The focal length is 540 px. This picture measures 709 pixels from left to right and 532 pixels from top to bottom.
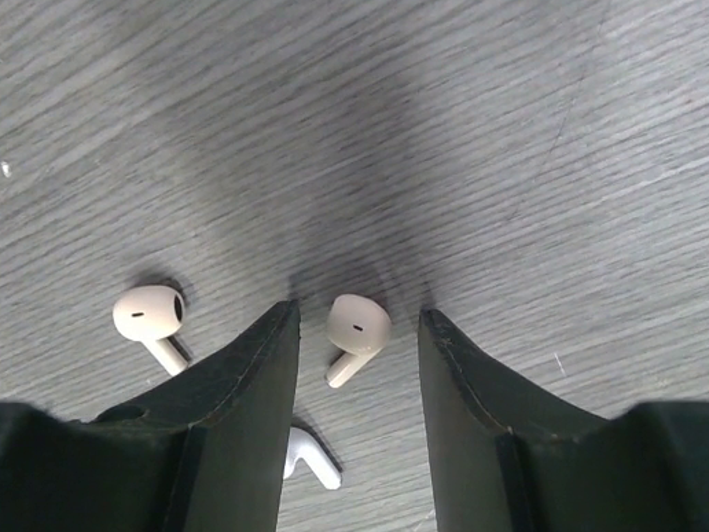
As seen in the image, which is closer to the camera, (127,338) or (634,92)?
(634,92)

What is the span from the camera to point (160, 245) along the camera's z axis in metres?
0.148

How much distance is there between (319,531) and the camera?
0.191 meters

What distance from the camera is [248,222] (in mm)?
142

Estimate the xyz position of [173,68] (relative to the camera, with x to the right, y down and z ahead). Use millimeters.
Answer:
(-43, -47, 127)

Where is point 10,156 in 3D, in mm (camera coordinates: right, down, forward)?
(-90, -29, 141)

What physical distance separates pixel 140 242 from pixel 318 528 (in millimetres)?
117

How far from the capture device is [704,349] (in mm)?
146

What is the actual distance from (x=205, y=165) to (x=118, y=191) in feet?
0.084

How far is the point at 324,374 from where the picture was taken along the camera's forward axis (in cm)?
16.1

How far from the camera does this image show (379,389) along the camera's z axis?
162 millimetres

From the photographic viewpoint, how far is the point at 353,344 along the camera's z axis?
147 millimetres

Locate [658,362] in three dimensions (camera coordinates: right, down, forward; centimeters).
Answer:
(8.6, 2.7, 14.9)

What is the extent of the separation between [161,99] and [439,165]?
0.069 meters

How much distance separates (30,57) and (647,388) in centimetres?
18.5

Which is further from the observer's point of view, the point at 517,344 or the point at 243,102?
the point at 517,344

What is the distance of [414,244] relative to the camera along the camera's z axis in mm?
140

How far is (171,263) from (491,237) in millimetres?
87

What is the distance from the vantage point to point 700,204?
0.129 m

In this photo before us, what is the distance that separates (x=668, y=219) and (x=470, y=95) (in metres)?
0.059

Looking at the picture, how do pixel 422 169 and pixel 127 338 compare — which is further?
pixel 127 338
